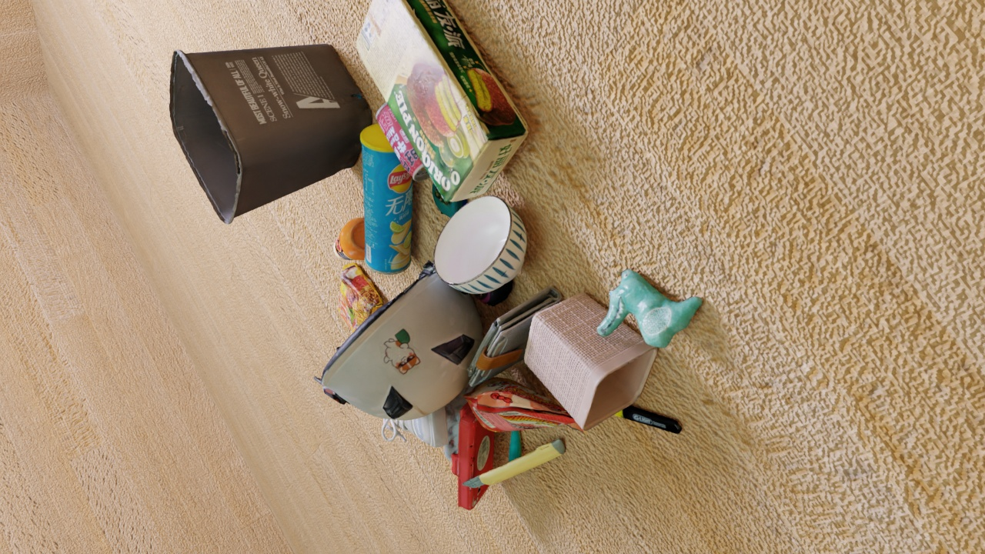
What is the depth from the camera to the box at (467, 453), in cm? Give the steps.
Edge pixels: (462, 395), (462, 507)
Physical size across the line of sight ≈ 16.7 cm
Size in the image = 507 − 395 = 112 px
Focal length ≈ 710 px
Distance from the camera = focal length × physical size ÷ size in the image = 710 × 16.7 ÷ 112 = 105.9 cm
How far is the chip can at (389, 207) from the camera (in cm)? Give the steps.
Edge pixels: (378, 124), (384, 273)
Physical size across the line of sight ≈ 20.8 cm
Size in the image = √((384 − 378)² + (273 − 124)²) = 149 px
Distance from the camera = focal length × physical size ÷ size in the image = 710 × 20.8 ÷ 149 = 99.1 cm
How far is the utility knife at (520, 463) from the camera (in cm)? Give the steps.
Edge pixels: (471, 488), (564, 444)
Physical size across the line of sight ≈ 14.2 cm
Size in the image = √((564 − 471)² + (488 − 444)²) = 103 px
Distance from the camera = focal length × physical size ÷ size in the image = 710 × 14.2 ÷ 103 = 97.9 cm
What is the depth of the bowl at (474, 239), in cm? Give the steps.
Edge pixels: (480, 197), (480, 294)
Physical size across the line of sight ≈ 11.4 cm
Size in the image = 294 − 197 = 97 px
Distance from the camera = focal length × physical size ÷ size in the image = 710 × 11.4 ÷ 97 = 83.4 cm
